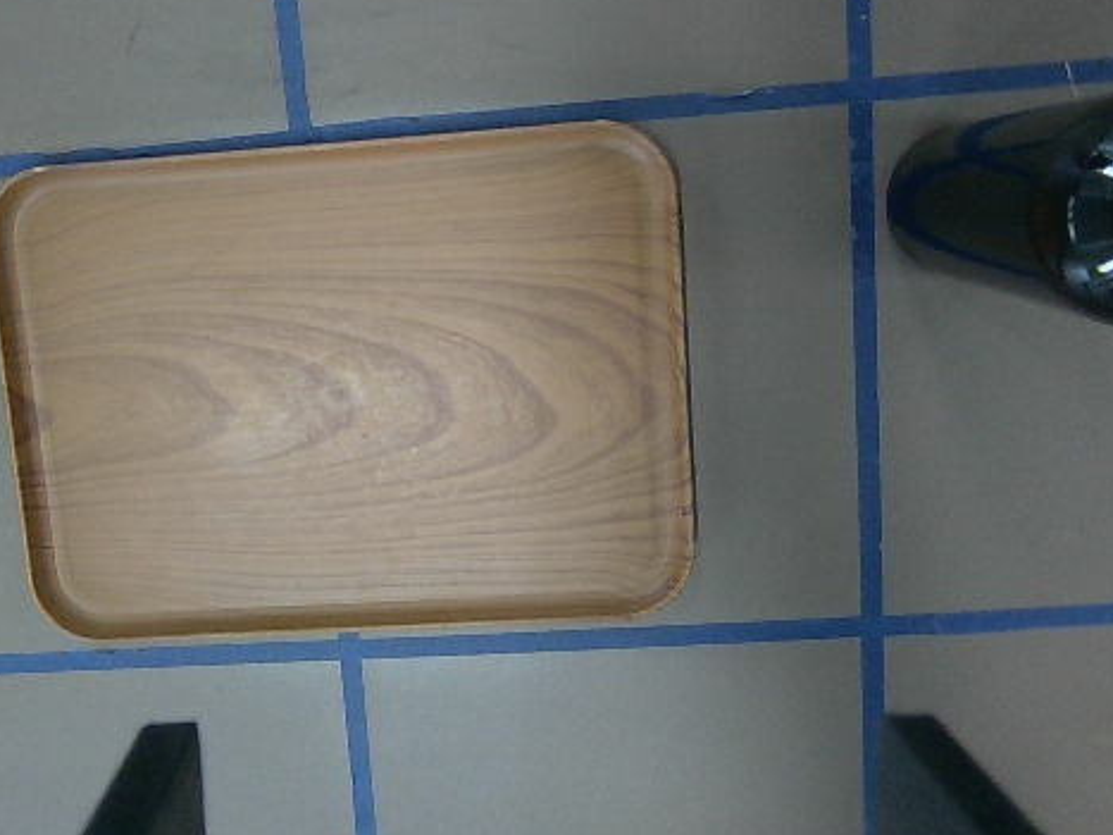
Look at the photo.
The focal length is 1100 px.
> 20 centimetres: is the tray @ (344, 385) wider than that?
Yep.
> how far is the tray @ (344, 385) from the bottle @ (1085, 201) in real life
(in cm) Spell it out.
Thirty centimetres.
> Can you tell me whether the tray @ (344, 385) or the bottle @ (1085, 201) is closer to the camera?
The bottle.
